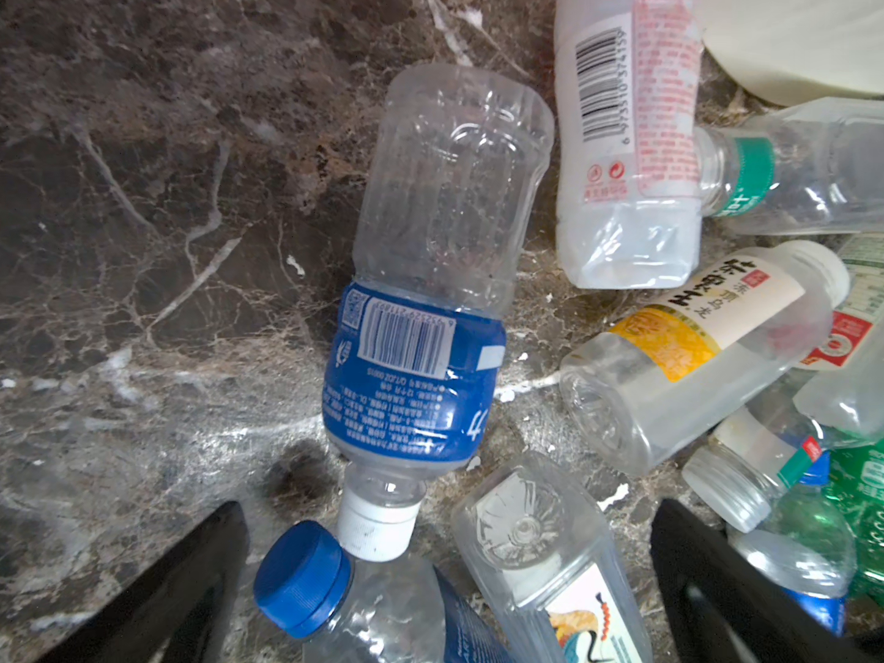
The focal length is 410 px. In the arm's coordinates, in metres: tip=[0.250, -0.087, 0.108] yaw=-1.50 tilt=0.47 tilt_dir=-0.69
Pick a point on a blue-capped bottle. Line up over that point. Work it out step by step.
Blue-capped bottle: pixel (302, 578)
Going straight down, the gripper lands at: (409, 446)
Gap right in the picture ~ -0.034 m
Gap up in the picture ~ -0.050 m
Picture right, in the arm's axes = (cos(yaw), sin(yaw)) = (cos(-1.50), sin(-1.50)) = (0.071, -0.997)
Picture up, in the arm's axes = (-sin(yaw), cos(yaw)) = (0.997, 0.071)
Move = gap right * picture right + gap up * picture up = -0.034 * (0.071, -0.997) + (-0.050) * (0.997, 0.071) = (-0.052, 0.030) m
Target = tip + move = (0.250, -0.087) + (-0.052, 0.030) = (0.198, -0.057) m
Distance to move = sqrt((-0.052)**2 + 0.030**2) = 0.060 m
Lined up before the move (within 0.02 m)? 0.060 >= 0.02, so no
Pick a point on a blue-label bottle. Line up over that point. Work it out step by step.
Blue-label bottle: pixel (416, 370)
Going straight down, the gripper lands at: (409, 446)
Gap right in the picture ~ 0.003 m
Gap up in the picture ~ 0.023 m
Picture right, in the arm's axes = (cos(yaw), sin(yaw)) = (cos(-1.50), sin(-1.50)) = (0.071, -0.997)
Picture up, in the arm's axes = (-sin(yaw), cos(yaw)) = (0.997, 0.071)
Move = gap right * picture right + gap up * picture up = 0.003 * (0.071, -0.997) + 0.023 * (0.997, 0.071) = (0.023, -0.001) m
Target = tip + move = (0.250, -0.087) + (0.023, -0.001) = (0.273, -0.088) m
Distance to move = sqrt(0.023**2 + (-0.001)**2) = 0.023 m
Lined up before the move (within 0.02 m)? 0.023 >= 0.02, so no
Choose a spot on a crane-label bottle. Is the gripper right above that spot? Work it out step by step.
Crane-label bottle: pixel (544, 561)
Going straight down, the gripper lands at: (409, 446)
Gap right in the picture ~ 0.055 m
Gap up in the picture ~ -0.058 m
Picture right, in the arm's axes = (cos(yaw), sin(yaw)) = (cos(-1.50), sin(-1.50)) = (0.071, -0.997)
Picture up, in the arm's axes = (-sin(yaw), cos(yaw)) = (0.997, 0.071)
Move = gap right * picture right + gap up * picture up = 0.055 * (0.071, -0.997) + (-0.058) * (0.997, 0.071) = (-0.054, -0.059) m
Target = tip + move = (0.250, -0.087) + (-0.054, -0.059) = (0.196, -0.146) m
Distance to move = sqrt((-0.054)**2 + (-0.059)**2) = 0.080 m
Lined up (within 0.02 m)? 0.080 >= 0.02, so no
